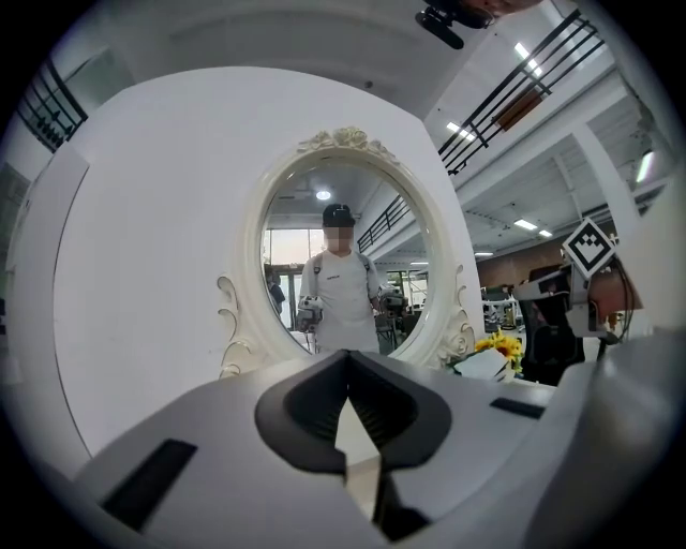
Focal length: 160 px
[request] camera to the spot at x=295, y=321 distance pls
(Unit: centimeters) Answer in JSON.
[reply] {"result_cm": 32.0}
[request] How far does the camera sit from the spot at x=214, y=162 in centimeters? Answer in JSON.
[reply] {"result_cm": 31.0}
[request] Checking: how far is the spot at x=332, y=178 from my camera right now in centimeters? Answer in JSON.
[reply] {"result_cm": 41.7}
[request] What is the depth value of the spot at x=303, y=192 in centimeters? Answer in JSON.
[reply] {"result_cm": 38.6}
